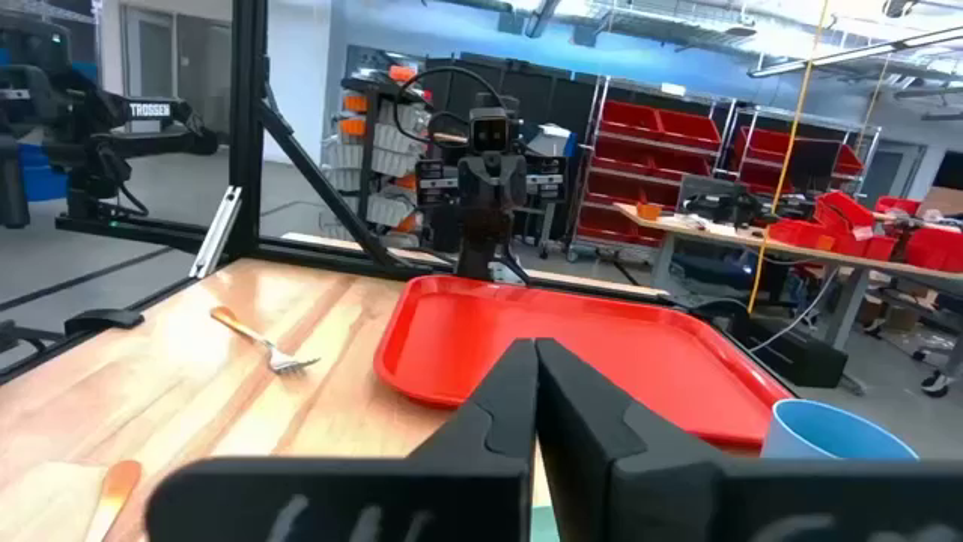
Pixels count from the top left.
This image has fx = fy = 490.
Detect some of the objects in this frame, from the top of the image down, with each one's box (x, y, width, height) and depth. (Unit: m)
red storage bin: [599, 101, 63, 39], 4.050 m
metal shelving rack: [713, 105, 169, 91], 4.162 m
red storage bin: [656, 110, 65, 41], 4.035 m
red storage bin: [834, 145, 30, 31], 3.892 m
red storage bin: [652, 152, 60, 30], 4.044 m
red storage bin: [591, 155, 62, 21], 4.018 m
red storage bin: [585, 173, 61, 32], 4.148 m
red storage bin: [874, 196, 47, 21], 3.313 m
wooden workbench: [614, 203, 349, 146], 2.946 m
red storage bin: [578, 206, 61, 36], 4.478 m
red storage bin: [769, 220, 66, 30], 2.491 m
wooden workbench: [0, 260, 448, 282], 0.399 m
red plastic tray: [375, 276, 416, 171], 0.589 m
fork with wooden handle: [211, 306, 109, 67], 0.457 m
wooden utensil handle: [211, 306, 57, 37], 0.540 m
fork with wooden handle: [84, 461, 57, 81], 0.300 m

